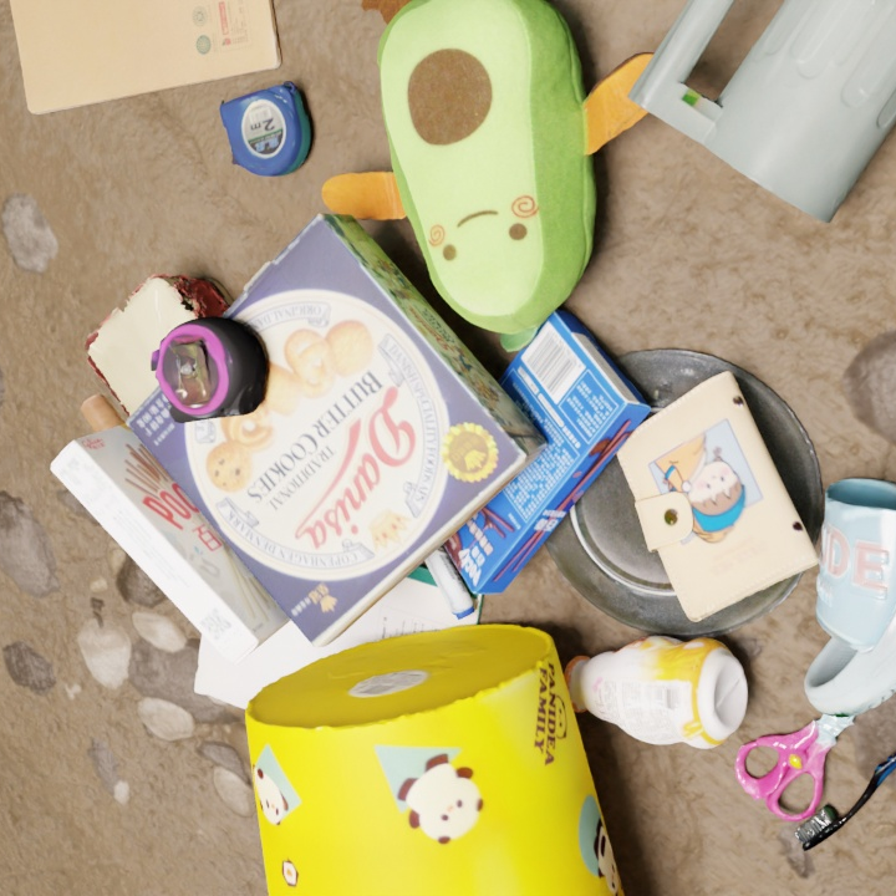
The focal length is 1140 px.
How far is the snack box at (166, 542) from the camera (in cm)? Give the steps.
Edges: (78, 438), (266, 639)
Physical size ≈ 16.5 cm
Size in pixels = sqrt((266 - 78)^2 + (639 - 438)^2) = 275 px
Distance from the camera = focal length * physical size / size in pixels = 1140 * 16.5 / 275 = 68.4 cm
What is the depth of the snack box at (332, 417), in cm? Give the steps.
Edges: (234, 302), (445, 543)
Physical size ≈ 18.6 cm
Size in pixels = sqrt((445 - 234)^2 + (543 - 302)^2) = 320 px
Distance from the camera = focal length * physical size / size in pixels = 1140 * 18.6 / 320 = 66.3 cm
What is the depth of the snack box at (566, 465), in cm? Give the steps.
Edges: (608, 354), (448, 550)
Physical size ≈ 15.1 cm
Size in pixels = sqrt((608 - 448)^2 + (550 - 354)^2) = 253 px
Distance from the camera = focal length * physical size / size in pixels = 1140 * 15.1 / 253 = 68.0 cm
